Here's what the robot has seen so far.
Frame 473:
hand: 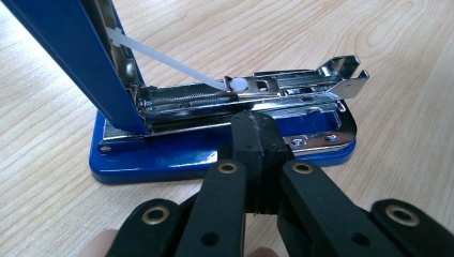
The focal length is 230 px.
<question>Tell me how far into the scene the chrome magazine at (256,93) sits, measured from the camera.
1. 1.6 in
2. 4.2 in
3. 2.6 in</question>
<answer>2</answer>
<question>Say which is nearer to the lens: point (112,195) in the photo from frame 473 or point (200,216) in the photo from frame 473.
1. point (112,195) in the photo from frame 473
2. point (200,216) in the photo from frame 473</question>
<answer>2</answer>
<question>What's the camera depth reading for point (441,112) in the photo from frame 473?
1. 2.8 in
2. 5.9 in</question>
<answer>2</answer>
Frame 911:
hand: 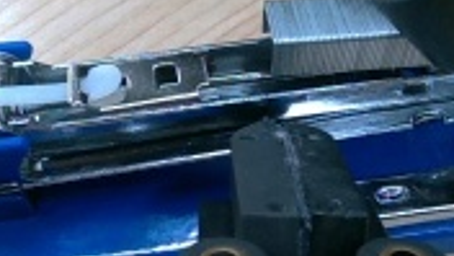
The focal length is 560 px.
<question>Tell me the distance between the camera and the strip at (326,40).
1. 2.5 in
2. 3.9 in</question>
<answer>2</answer>
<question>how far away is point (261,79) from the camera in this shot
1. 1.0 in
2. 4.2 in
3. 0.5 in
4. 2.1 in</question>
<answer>2</answer>
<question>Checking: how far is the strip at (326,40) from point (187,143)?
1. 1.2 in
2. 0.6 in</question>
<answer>1</answer>
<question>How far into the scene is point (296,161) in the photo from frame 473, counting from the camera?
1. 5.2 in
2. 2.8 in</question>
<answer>2</answer>
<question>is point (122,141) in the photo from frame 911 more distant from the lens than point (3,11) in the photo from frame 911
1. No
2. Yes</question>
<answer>1</answer>
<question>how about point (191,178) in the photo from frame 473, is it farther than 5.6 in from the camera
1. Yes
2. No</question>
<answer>2</answer>
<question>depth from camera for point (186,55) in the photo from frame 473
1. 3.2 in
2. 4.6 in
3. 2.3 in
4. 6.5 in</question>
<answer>4</answer>
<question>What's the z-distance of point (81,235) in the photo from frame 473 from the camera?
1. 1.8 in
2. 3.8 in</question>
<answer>2</answer>
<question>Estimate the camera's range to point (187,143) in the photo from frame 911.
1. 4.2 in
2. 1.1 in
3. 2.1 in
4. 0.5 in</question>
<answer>1</answer>
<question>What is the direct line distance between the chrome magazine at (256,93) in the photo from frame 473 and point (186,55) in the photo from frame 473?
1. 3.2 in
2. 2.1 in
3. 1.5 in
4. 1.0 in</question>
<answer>1</answer>
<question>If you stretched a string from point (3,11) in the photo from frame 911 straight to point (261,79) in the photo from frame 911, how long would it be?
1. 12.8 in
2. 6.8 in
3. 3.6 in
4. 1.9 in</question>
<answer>3</answer>
